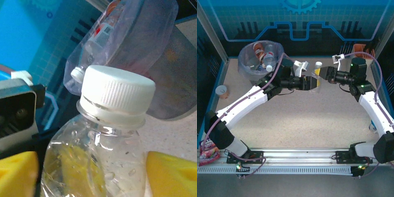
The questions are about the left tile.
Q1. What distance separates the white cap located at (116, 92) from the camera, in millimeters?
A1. 78

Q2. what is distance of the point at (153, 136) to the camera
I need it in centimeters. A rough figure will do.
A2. 49

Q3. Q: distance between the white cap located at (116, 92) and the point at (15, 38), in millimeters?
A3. 732

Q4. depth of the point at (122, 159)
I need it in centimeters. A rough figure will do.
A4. 9

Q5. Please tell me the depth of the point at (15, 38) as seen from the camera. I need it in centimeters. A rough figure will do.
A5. 66

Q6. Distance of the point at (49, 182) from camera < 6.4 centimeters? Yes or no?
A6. no

